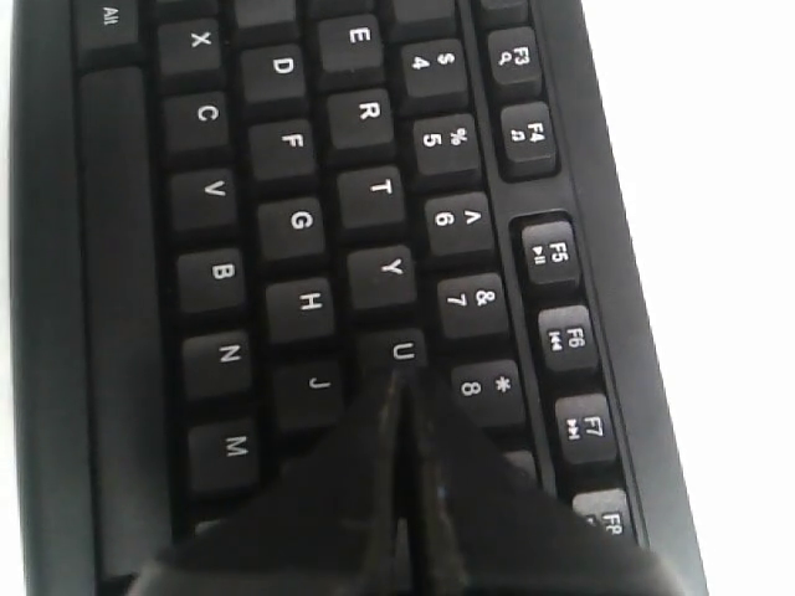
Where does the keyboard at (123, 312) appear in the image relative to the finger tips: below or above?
above
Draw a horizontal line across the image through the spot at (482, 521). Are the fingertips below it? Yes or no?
no
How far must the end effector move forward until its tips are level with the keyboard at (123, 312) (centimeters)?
2.6 centimeters
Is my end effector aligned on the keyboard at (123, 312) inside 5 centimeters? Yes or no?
no
